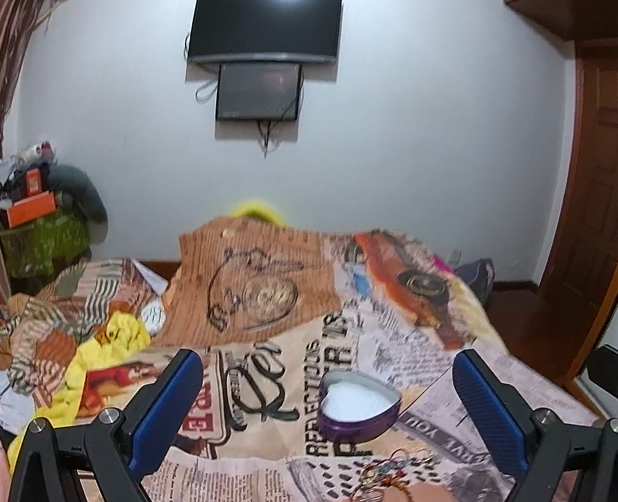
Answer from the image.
Query: What's the range from the camera to point [434, 435] (meters)?
Result: 0.27 m.
Query: Looking at this photo, is point [110, 324] farther from the camera than point [567, 304]?
Result: No.
Query: Find the real distance, not the image one, between point [575, 306] and point [298, 373]. (Unit: meters)
Result: 2.07 m.
Query: Camera-to-point [558, 330] range (meters)?
Result: 1.41 m.
Query: From where this photo was taken, how far away is point [575, 306] (meters)?
Result: 1.39 m.
